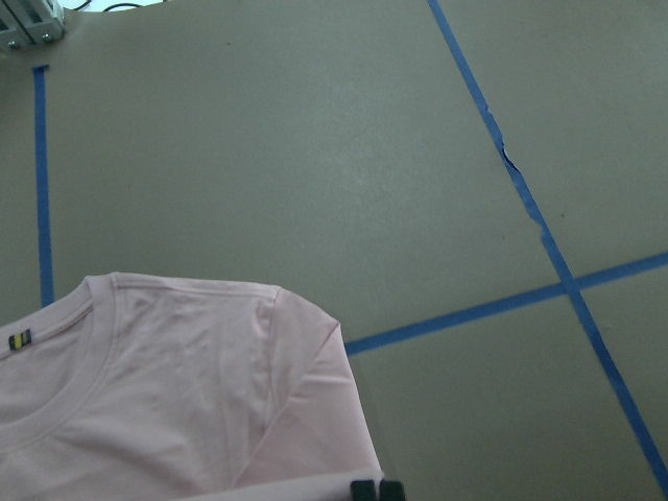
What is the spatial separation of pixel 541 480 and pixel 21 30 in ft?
1.93

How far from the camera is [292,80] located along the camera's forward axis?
0.46 meters

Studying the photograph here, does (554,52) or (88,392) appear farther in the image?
(554,52)

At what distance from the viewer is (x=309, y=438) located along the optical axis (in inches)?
13.18

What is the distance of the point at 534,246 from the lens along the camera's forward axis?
389mm

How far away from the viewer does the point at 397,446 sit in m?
0.33

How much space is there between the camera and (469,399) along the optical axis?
34.3cm

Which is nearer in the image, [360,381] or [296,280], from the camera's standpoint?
[360,381]

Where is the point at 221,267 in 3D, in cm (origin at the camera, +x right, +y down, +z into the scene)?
(-9.1, 1.5, 38.8)

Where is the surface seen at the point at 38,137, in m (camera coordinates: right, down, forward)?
(-0.273, -0.103, 0.443)

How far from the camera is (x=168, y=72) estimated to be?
47.1cm

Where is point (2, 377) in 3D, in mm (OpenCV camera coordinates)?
(-246, 95, 356)

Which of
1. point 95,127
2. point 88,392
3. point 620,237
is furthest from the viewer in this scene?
point 95,127

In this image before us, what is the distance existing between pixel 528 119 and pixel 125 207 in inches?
14.38

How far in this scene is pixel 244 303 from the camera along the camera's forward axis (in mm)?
373

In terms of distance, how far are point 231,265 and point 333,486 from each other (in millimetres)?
231

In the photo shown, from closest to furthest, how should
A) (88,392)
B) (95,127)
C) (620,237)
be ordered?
(88,392)
(620,237)
(95,127)

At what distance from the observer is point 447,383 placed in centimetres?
34.8

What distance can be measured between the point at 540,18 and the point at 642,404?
0.38 m

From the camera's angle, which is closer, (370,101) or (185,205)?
(185,205)

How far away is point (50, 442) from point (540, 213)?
41.0 centimetres

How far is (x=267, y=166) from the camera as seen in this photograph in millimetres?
425

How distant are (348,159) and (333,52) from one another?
4.94 inches
